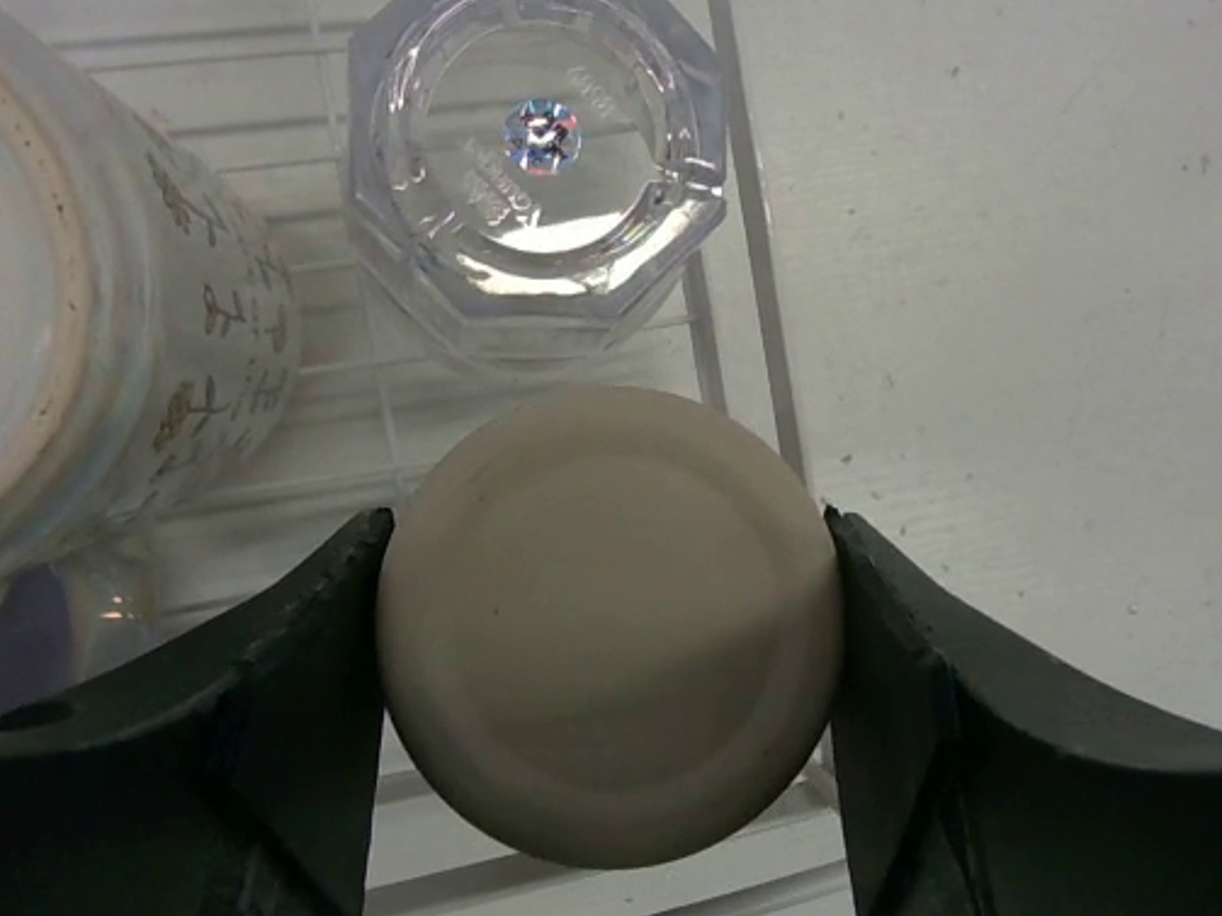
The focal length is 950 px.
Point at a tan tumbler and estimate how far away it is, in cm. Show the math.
Location: (606, 664)
Edges: (609, 387), (609, 868)
Apparent size = 868 - 387 = 481 px
Physical size ≈ 6.0 cm
Depth = focal length · physical size / apparent size = 950 · 6.0 / 481 = 11.9 cm
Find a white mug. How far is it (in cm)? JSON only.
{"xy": [23, 324], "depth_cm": 11.8}
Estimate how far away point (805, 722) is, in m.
0.12
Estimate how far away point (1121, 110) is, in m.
0.33
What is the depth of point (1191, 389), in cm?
34.0
